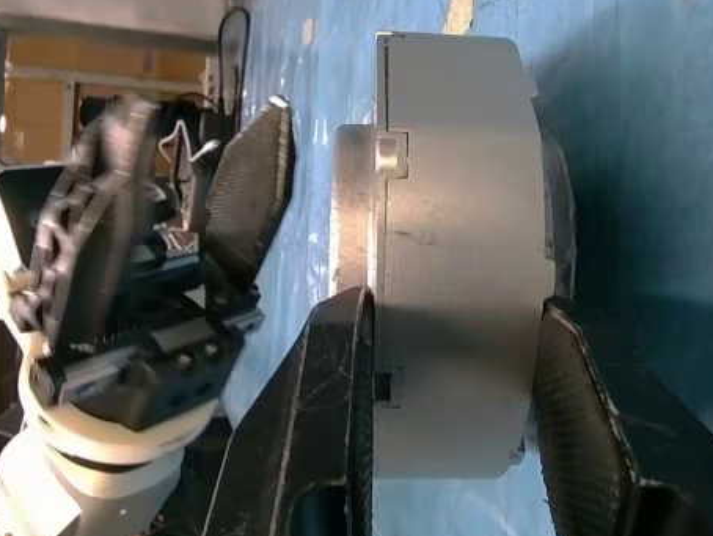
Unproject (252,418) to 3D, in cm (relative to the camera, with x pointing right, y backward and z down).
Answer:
(-1.2, -7.1, 1.7)

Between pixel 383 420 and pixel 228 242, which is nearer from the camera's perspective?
pixel 383 420

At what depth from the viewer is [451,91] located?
10.1cm

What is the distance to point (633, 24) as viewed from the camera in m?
0.118

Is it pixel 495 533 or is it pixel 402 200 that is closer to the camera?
pixel 402 200

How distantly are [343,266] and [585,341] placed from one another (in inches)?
1.57

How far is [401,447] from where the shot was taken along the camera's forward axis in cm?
9.9

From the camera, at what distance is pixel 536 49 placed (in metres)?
0.152

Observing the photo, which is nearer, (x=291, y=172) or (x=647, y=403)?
(x=647, y=403)

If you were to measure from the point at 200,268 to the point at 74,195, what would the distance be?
0.210ft

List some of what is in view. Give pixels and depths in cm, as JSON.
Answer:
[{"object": "housing", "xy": [453, 261], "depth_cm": 8.9}]

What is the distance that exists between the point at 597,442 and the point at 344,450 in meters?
0.028

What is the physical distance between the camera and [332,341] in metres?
0.078

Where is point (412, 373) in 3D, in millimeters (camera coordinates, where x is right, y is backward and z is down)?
(8, -92, 16)

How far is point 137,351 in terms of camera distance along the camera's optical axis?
187 millimetres

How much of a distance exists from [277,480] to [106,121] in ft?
0.360

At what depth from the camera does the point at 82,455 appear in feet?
0.669

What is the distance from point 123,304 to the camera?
187mm
